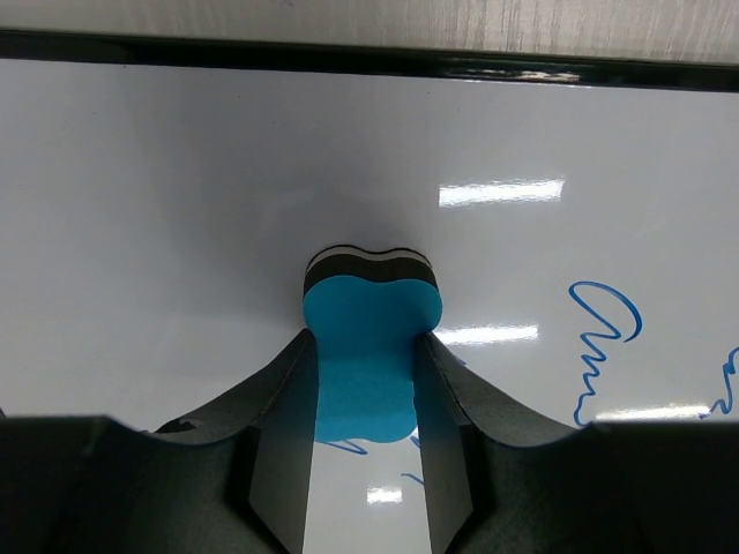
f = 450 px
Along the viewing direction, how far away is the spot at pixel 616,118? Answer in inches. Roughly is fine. Its depth is about 5 inches.
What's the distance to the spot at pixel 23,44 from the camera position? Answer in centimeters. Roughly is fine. 11 centimeters from the camera.
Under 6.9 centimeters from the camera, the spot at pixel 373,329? Nope.
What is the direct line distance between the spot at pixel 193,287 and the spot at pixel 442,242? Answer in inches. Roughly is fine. Estimated: 3 inches.
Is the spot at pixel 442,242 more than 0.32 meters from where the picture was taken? Nope.
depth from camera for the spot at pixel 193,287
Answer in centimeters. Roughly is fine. Its depth is about 15 centimeters.
